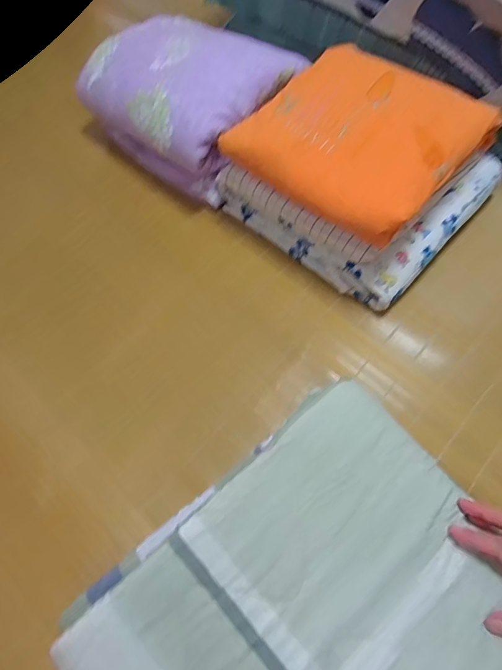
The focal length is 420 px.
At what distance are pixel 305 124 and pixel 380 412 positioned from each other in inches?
16.46

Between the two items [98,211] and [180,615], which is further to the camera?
[98,211]

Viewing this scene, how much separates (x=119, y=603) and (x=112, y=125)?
792mm

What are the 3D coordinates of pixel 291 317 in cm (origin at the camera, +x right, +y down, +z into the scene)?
(6.2, -2.7, 64.4)

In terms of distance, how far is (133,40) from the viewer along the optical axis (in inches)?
30.48

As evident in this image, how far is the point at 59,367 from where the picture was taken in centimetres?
64.8

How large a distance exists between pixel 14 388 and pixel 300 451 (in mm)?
464

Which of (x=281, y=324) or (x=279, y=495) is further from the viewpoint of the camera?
(x=281, y=324)

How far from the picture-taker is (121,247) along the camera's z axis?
0.75m

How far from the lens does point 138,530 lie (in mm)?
530

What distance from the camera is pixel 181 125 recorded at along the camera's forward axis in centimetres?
66.8

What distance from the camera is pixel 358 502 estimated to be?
16.68 inches

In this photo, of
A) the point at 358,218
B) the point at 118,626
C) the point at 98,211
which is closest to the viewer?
the point at 118,626

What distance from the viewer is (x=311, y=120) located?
61.3 centimetres

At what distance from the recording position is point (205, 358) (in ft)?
2.04

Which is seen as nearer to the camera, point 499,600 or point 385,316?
point 499,600

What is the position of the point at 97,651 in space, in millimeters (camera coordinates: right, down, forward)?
(-135, 278, 372)

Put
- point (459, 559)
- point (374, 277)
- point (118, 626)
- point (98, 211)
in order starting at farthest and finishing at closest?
point (98, 211) > point (374, 277) > point (459, 559) > point (118, 626)

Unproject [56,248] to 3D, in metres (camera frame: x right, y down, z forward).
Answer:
(-0.343, -0.152, 0.742)

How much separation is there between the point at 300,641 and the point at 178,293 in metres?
0.49

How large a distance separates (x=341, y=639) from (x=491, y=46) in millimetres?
830

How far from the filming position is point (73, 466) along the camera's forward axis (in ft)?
1.88

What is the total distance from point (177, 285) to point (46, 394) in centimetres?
26.2
